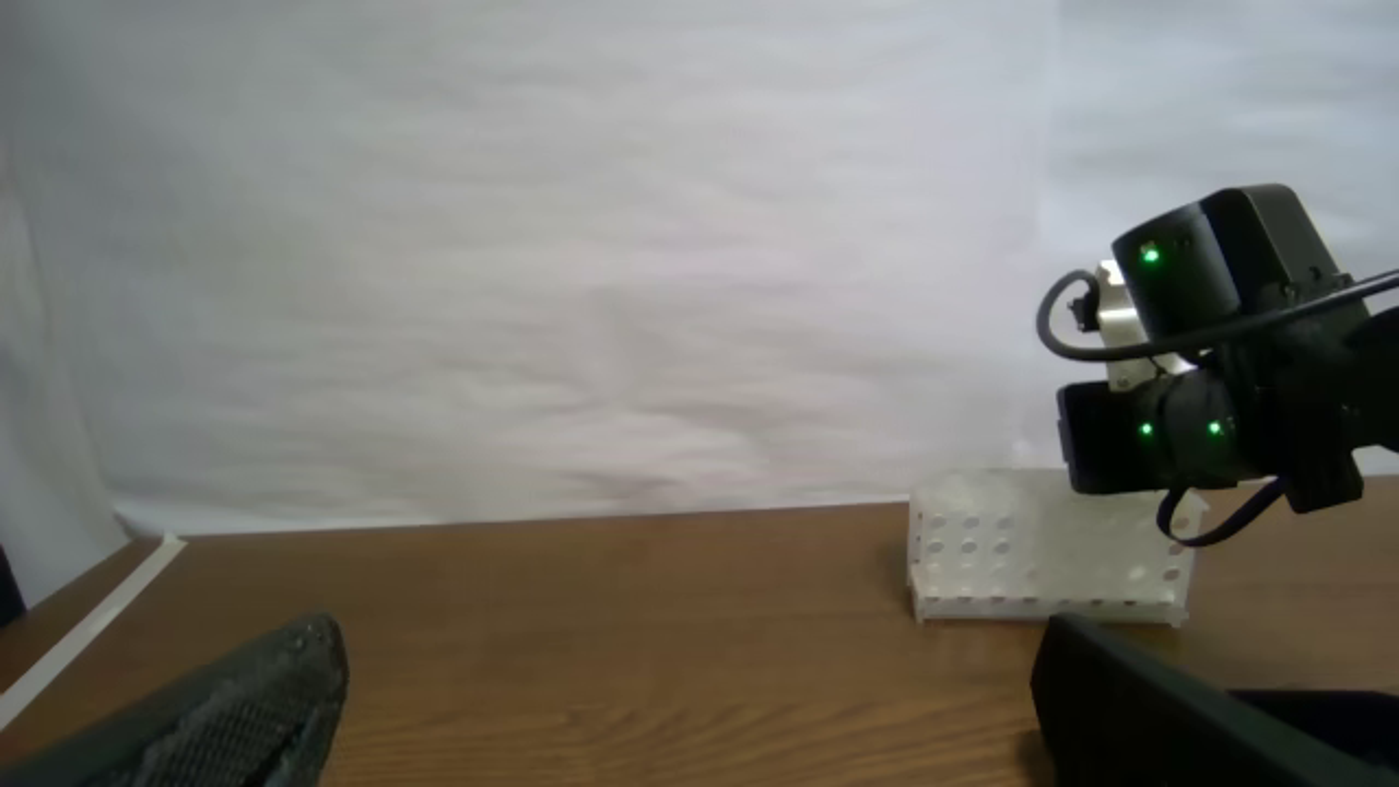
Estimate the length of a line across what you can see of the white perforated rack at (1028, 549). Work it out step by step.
Real span ≈ 18.3 cm
Edges: (908, 543), (1187, 548)
Span in pixels = √((1187 − 908)² + (548 − 543)²) = 279 px
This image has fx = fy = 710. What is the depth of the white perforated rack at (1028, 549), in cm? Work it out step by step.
Depth = focal length × real span / span in pixels = 710 × 18.3 / 279 = 46.6 cm
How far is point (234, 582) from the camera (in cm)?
61.5
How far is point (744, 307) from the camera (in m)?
0.633
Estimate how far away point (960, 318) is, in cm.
63.0
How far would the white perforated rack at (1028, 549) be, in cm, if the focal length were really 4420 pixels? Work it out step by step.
Depth = focal length × real span / span in pixels = 4420 × 18.3 / 279 = 289.9 cm
